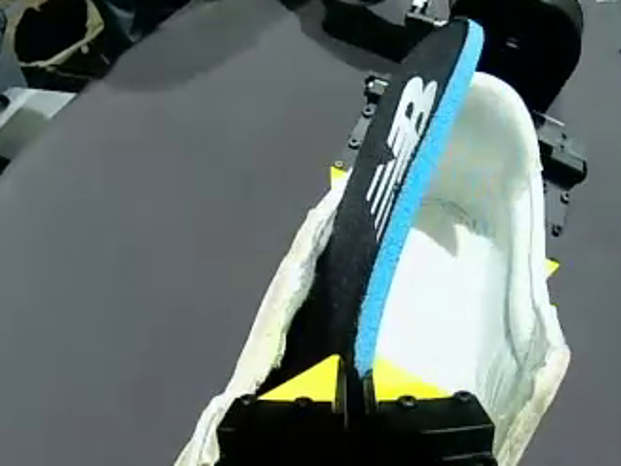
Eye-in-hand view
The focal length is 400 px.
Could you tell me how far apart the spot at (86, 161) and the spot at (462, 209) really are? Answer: 0.276 meters.
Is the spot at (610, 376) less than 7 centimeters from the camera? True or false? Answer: False.
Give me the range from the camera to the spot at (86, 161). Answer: 0.282 meters.
